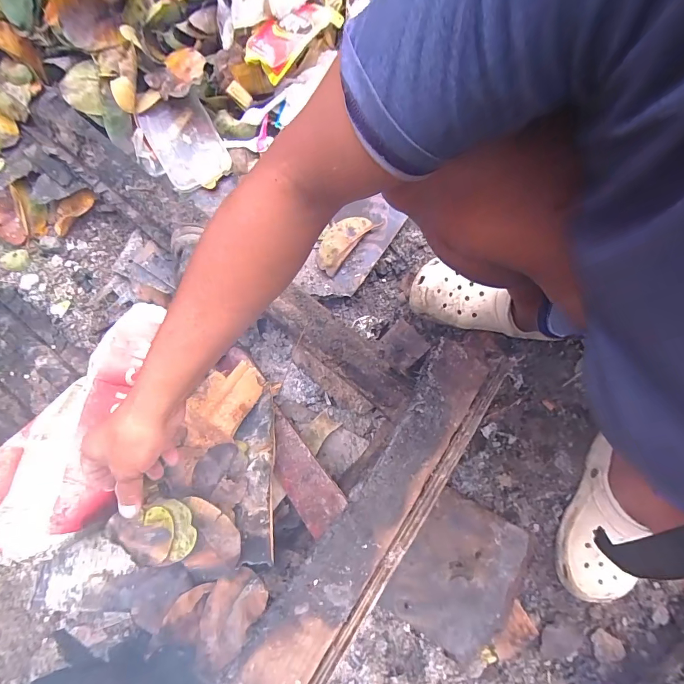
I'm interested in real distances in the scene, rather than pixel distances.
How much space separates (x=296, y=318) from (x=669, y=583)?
2.388ft

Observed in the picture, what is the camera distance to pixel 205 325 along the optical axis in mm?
302

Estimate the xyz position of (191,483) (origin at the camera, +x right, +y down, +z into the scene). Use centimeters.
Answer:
(-20.0, 18.9, 45.3)

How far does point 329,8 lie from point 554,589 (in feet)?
3.31

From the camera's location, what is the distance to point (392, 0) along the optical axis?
8.12 inches

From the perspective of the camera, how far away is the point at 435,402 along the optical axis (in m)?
0.37

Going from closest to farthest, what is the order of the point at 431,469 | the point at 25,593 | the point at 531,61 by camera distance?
1. the point at 531,61
2. the point at 431,469
3. the point at 25,593

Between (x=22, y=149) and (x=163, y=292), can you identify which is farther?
(x=22, y=149)

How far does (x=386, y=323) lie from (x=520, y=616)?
49.0 cm

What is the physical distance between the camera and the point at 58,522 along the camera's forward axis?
38.0cm

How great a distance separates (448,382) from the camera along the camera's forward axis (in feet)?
1.25

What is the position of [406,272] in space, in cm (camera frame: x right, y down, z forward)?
(11.2, -11.9, 65.1)

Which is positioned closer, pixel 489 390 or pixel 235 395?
pixel 489 390

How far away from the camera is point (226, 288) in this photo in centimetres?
29.3

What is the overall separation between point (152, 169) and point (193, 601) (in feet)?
2.32

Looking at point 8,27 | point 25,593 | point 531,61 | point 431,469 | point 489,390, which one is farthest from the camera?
point 8,27

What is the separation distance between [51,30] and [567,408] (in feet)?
3.72

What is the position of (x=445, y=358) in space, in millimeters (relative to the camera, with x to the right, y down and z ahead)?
(107, 19, 384)

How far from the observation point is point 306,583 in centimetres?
29.8

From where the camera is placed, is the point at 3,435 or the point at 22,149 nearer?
the point at 3,435

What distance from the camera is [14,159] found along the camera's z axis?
697 millimetres

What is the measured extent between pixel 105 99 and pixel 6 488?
2.264ft

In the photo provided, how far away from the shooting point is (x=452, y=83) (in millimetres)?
189
